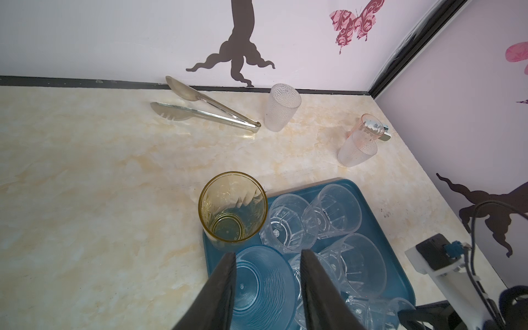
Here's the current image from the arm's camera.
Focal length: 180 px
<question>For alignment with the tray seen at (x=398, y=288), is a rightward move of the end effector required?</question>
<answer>Yes.</answer>
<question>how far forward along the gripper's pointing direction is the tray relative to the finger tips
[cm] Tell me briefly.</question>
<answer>Roughly 16.2 centimeters ahead of the tips.</answer>
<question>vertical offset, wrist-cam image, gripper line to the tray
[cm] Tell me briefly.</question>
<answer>Looks like 30.4 centimeters down.</answer>
